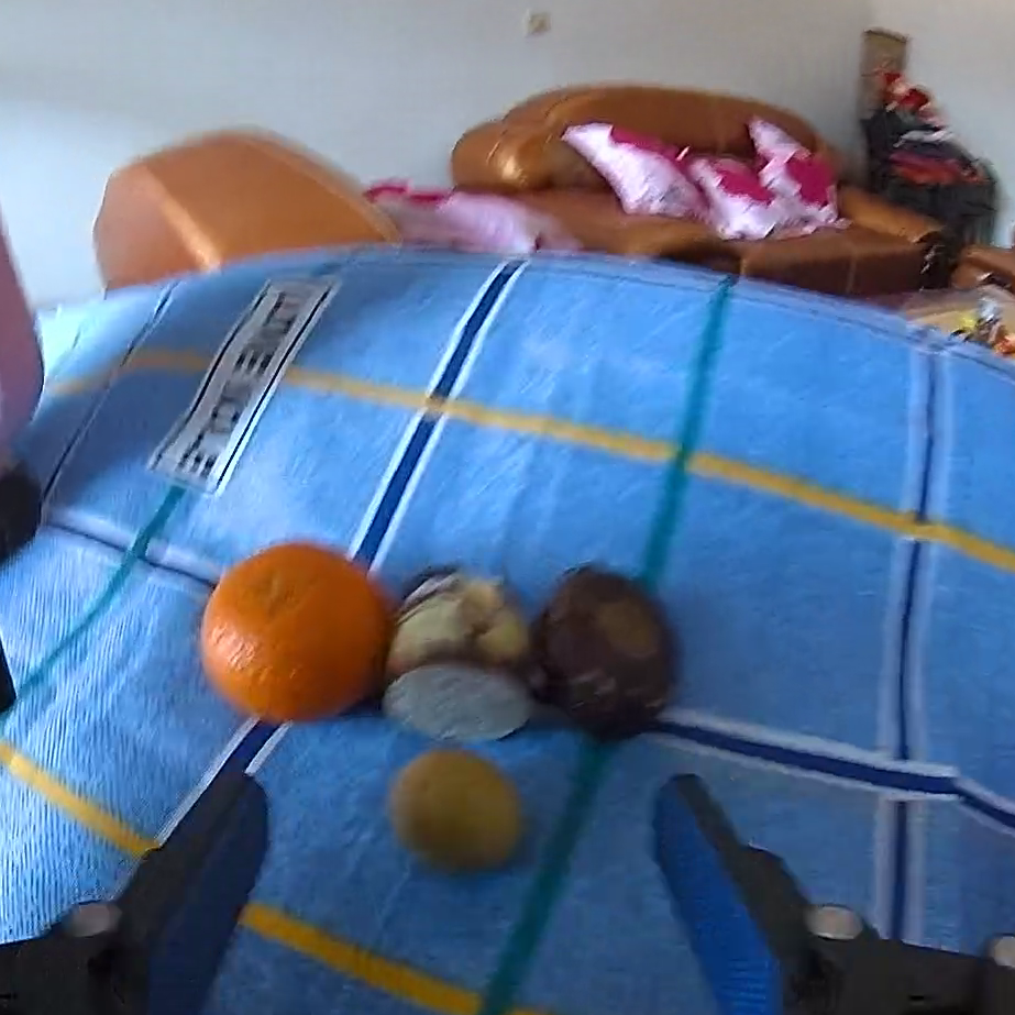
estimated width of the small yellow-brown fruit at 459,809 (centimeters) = 2.6
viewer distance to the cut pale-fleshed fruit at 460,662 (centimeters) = 13.9
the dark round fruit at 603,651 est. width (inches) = 1.4
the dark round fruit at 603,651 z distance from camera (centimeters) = 14.5
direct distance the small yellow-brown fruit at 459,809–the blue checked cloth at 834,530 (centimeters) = 13.1
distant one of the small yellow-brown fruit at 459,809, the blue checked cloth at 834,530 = blue checked cloth
